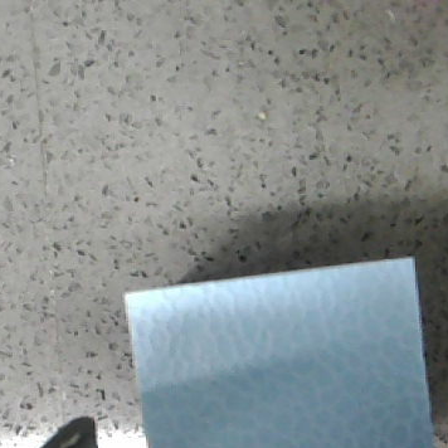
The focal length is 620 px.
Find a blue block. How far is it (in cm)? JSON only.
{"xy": [282, 383], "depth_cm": 12.8}
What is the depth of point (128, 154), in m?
0.18
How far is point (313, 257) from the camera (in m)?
0.19
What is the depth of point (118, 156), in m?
0.18
